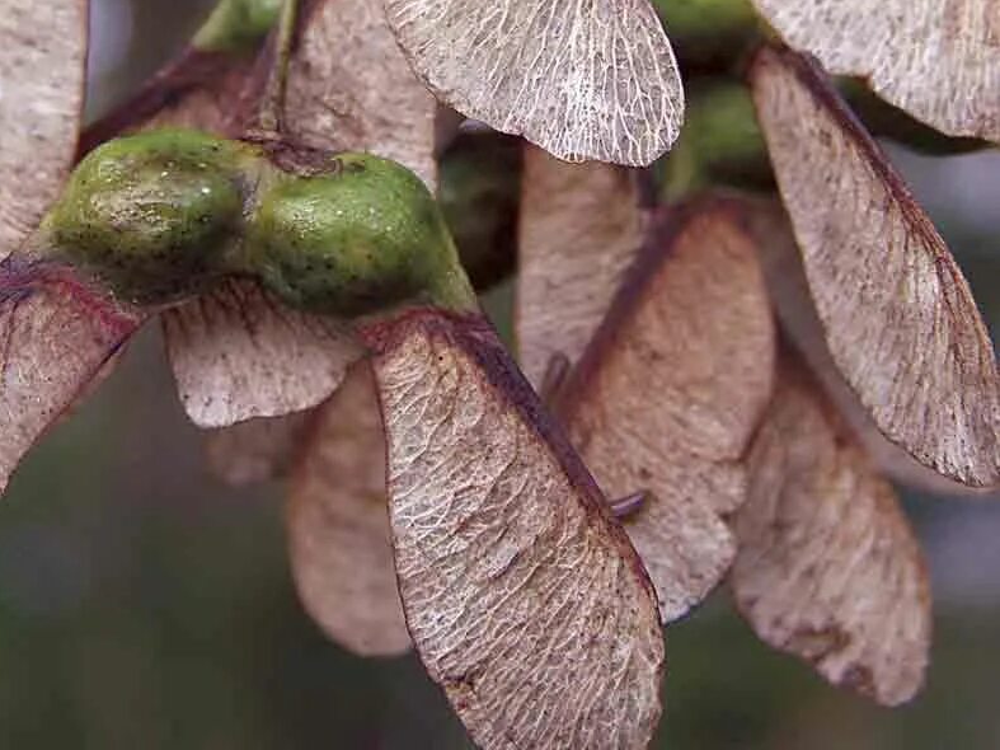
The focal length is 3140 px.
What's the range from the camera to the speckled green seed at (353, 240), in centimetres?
About 16.0 centimetres.
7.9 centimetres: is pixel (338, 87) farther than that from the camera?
Yes.
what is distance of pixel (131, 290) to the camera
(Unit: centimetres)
About 16.2 centimetres.
